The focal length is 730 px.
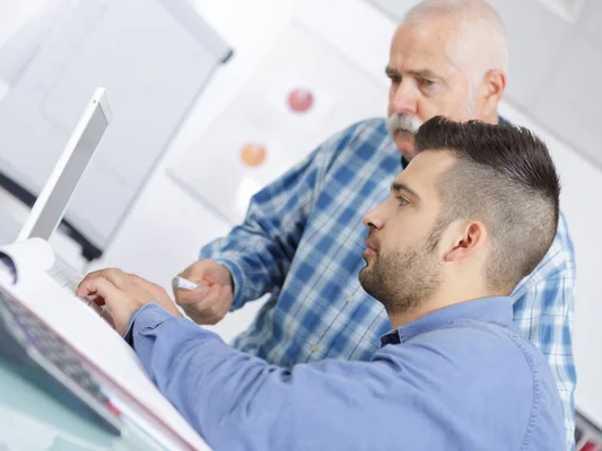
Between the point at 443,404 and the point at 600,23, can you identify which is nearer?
the point at 443,404

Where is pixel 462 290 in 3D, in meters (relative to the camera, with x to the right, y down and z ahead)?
(0.20, 0.08, 0.90)

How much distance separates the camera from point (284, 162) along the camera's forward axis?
7.28 feet

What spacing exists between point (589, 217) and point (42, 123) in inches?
58.8

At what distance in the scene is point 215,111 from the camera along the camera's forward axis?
2.26 m

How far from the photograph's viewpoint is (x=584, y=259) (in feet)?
6.65

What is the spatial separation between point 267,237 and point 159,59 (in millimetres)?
865

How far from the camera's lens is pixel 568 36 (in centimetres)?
186

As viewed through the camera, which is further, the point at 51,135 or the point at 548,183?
the point at 51,135

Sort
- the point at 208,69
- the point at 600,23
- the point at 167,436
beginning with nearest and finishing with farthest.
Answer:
the point at 167,436
the point at 600,23
the point at 208,69

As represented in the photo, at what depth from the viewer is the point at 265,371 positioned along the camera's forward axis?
726 millimetres

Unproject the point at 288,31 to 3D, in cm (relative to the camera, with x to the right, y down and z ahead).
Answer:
(-4, -59, 223)

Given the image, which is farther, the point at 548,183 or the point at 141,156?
the point at 141,156

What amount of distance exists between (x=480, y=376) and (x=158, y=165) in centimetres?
162

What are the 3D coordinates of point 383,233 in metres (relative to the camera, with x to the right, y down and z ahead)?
(0.11, 0.01, 0.95)

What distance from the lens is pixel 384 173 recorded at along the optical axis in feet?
4.49

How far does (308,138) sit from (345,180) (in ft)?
2.85

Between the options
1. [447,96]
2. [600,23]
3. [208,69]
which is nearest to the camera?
[447,96]

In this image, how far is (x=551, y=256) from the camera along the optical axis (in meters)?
1.20

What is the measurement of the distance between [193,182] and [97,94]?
4.45 ft

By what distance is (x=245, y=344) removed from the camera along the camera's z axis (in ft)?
4.51

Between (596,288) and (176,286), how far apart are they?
1341 mm

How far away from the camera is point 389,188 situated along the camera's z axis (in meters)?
1.35
